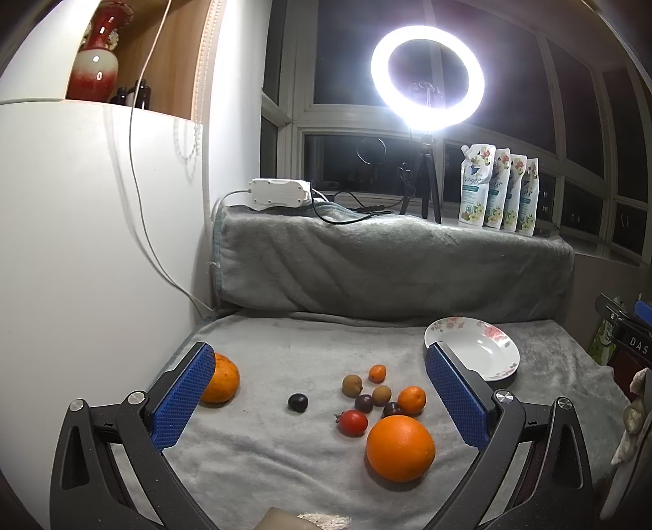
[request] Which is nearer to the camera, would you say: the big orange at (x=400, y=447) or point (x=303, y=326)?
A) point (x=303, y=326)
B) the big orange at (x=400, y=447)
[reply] B
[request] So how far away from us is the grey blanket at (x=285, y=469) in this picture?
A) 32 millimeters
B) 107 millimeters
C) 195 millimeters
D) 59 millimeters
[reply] C
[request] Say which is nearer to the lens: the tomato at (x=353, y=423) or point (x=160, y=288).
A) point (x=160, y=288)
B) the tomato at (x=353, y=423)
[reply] B
